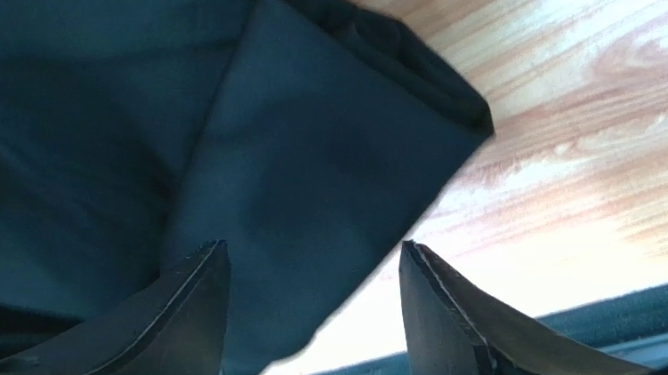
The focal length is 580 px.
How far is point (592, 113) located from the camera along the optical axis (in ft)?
0.524

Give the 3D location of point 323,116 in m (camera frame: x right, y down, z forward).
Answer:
(-0.003, -0.020, 0.163)

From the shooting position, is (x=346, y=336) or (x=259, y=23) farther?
(x=346, y=336)

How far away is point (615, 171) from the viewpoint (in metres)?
0.167

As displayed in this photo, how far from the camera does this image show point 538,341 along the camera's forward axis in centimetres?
8.2

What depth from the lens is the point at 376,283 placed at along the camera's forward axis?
208 millimetres

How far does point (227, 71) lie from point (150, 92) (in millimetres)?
32

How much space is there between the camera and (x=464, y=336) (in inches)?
3.38

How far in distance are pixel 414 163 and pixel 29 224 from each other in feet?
0.483

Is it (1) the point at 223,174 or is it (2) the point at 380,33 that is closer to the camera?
(2) the point at 380,33

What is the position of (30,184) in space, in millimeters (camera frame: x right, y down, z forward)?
(-111, -1, 205)

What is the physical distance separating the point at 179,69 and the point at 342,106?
56 millimetres

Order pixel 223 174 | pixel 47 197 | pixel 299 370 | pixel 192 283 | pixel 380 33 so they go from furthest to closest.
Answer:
pixel 299 370 → pixel 47 197 → pixel 223 174 → pixel 380 33 → pixel 192 283

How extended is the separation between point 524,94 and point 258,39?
0.075m

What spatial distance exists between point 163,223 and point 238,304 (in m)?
0.042

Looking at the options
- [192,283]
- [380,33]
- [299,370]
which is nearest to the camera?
[192,283]

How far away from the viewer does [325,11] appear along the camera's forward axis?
0.508ft

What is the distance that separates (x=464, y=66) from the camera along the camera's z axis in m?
0.161

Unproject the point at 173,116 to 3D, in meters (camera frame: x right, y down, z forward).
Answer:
(-0.053, -0.023, 0.188)

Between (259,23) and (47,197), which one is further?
(47,197)

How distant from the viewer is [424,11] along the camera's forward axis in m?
0.156

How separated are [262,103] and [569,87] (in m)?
0.085

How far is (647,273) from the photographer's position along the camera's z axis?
0.181 meters
